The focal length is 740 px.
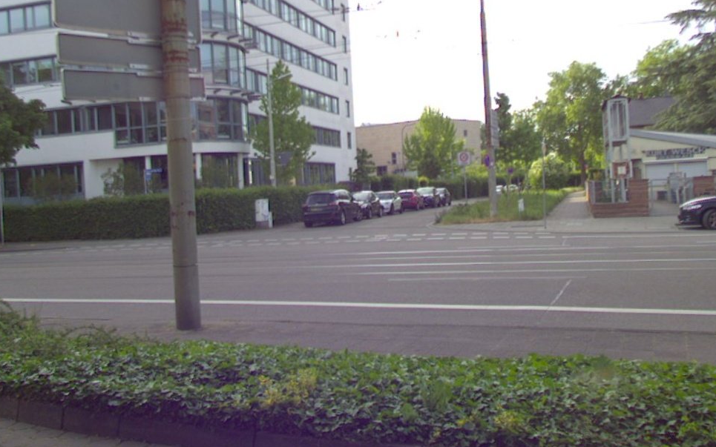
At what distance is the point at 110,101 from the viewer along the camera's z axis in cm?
885

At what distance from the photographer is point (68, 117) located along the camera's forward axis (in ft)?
152

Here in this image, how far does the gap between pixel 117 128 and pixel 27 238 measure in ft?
36.7

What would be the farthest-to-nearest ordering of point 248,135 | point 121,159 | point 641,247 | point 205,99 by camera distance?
point 248,135
point 121,159
point 641,247
point 205,99

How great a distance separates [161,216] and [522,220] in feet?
50.1

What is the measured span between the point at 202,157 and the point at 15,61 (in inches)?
513

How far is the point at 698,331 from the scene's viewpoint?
795 centimetres

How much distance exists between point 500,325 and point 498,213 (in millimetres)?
23115

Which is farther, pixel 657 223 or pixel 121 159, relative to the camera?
pixel 121 159

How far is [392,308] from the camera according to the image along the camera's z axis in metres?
10.9

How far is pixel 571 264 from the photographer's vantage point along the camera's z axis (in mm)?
14979

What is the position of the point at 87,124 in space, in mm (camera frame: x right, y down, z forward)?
(-15646, -5519, 42078)

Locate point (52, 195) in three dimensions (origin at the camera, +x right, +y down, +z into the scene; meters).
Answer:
(-16.94, -1.52, 40.41)

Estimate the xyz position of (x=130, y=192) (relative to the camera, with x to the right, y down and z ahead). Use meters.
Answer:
(-11.69, -1.56, 37.55)

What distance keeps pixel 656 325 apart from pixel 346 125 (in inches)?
2553

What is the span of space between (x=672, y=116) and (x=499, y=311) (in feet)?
240

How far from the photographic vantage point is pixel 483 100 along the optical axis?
30.6 meters

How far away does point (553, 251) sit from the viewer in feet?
58.5

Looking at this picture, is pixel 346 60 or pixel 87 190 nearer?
pixel 87 190

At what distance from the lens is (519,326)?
9261 mm

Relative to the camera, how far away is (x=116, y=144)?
1641 inches

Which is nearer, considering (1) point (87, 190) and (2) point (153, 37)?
(2) point (153, 37)

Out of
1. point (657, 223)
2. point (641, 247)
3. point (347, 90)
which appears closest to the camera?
point (641, 247)
